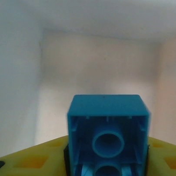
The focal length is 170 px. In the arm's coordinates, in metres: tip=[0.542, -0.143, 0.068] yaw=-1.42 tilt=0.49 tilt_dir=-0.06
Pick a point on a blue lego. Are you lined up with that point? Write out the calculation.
Blue lego: at (108, 128)
Going straight down, the gripper lands at: (106, 144)
Offset right in the picture ≈ -0.001 m
Offset up in the picture ≈ 0.015 m
Picture right, in the arm's axes = (cos(yaw), sin(yaw)) = (cos(-1.42), sin(-1.42)) = (0.150, -0.989)
Picture up, in the arm's axes = (-sin(yaw), cos(yaw)) = (0.989, 0.150)
Move = offset right × picture right + offset up × picture up = -0.001 × (0.150, -0.989) + 0.015 × (0.989, 0.150) = (0.015, 0.003) m
Goal = tip + move = (0.542, -0.143) + (0.015, 0.003) = (0.557, -0.140) m
Distance to move = √(0.015² + 0.003²) = 0.015 m
Lined up (within 0.02 m)? 0.015 < 0.02, so yes
